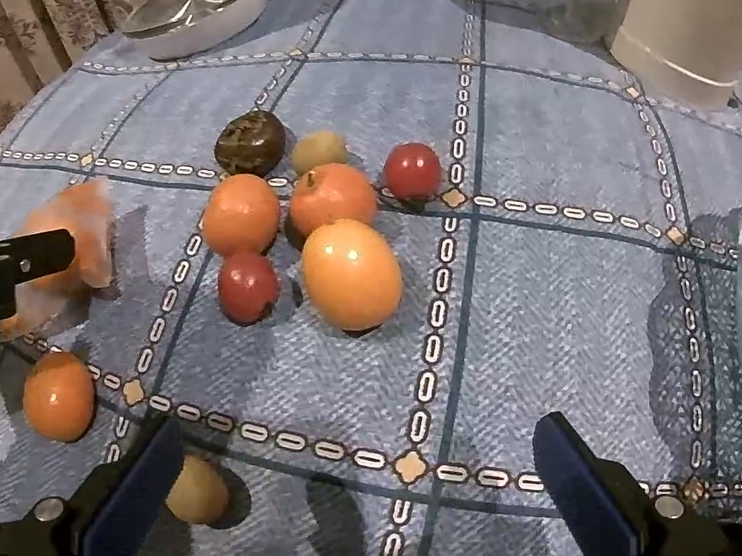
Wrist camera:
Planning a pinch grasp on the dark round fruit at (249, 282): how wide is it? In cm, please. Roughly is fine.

3 centimeters

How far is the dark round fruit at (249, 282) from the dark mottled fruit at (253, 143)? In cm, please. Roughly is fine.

9 centimeters

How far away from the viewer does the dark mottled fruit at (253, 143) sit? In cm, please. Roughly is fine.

22 centimeters

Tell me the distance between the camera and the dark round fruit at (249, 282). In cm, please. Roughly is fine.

18 centimeters

